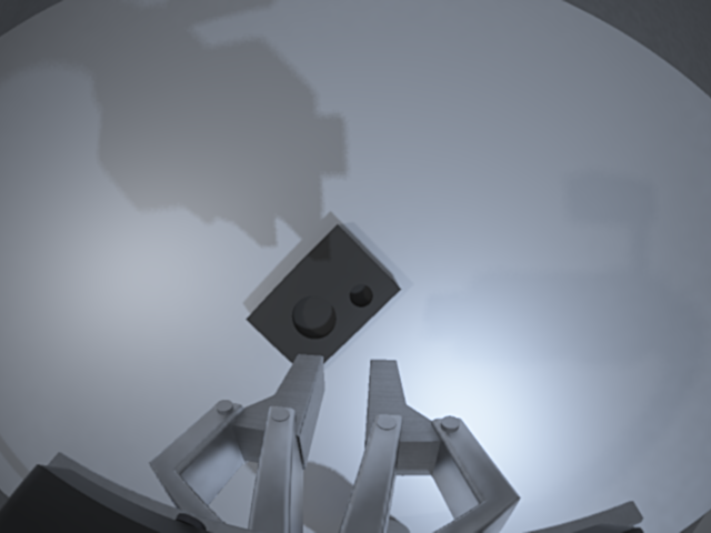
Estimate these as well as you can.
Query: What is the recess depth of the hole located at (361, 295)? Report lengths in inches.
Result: 0.3
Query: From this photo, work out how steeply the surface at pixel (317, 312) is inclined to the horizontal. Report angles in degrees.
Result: 0
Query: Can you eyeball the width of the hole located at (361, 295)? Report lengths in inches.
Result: 0.5
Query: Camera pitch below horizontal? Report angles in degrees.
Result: 85
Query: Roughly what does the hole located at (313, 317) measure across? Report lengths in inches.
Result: 0.9
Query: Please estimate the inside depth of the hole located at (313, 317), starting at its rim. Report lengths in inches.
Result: 0.2
